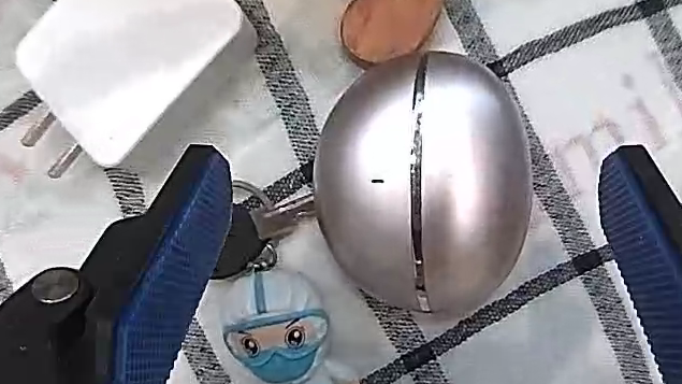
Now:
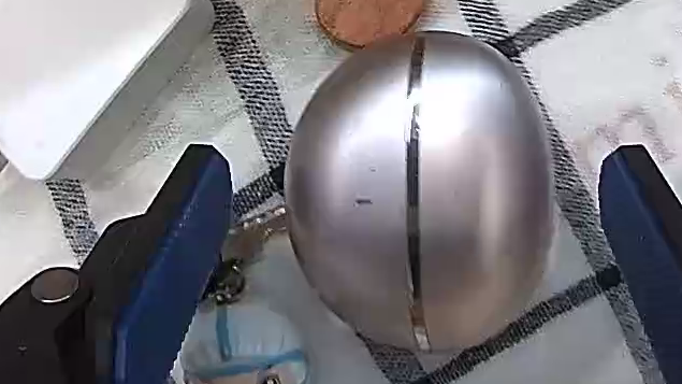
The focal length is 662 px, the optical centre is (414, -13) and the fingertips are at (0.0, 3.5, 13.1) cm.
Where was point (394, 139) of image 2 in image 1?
[401, 140]
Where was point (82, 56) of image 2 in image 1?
[148, 68]
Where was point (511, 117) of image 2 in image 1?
[500, 124]
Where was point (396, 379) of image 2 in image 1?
[401, 345]
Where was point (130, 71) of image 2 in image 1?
[188, 82]
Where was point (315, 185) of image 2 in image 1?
[336, 178]
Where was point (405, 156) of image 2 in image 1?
[409, 155]
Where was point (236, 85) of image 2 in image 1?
[274, 96]
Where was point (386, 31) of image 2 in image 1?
[398, 52]
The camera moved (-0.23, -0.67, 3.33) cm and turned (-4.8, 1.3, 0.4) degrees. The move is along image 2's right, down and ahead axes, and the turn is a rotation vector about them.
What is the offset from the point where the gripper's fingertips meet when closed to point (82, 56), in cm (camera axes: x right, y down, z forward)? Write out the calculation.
In image 1: (148, 68)
Lens distortion: too large to triangulate
Estimated depth ≈ 11.8 cm
Right of the camera ≈ -6.5 cm
Down from the camera ≈ 1.4 cm
Offset = (right, down, depth) - fingertips = (-6.5, 1.4, 11.8) - (0.0, 3.5, 13.1) = (-6.5, -2.1, -1.3) cm
Is that point where the fingertips would close? no
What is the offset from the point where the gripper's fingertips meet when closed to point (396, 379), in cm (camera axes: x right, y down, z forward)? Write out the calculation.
In image 1: (401, 345)
Lens distortion: too large to triangulate
Estimated depth ≈ 12.8 cm
Right of the camera ≈ -0.4 cm
Down from the camera ≈ 8.7 cm
Offset = (right, down, depth) - fingertips = (-0.4, 8.7, 12.8) - (0.0, 3.5, 13.1) = (-0.4, 5.2, -0.3) cm
Is that point where the fingertips would close? no
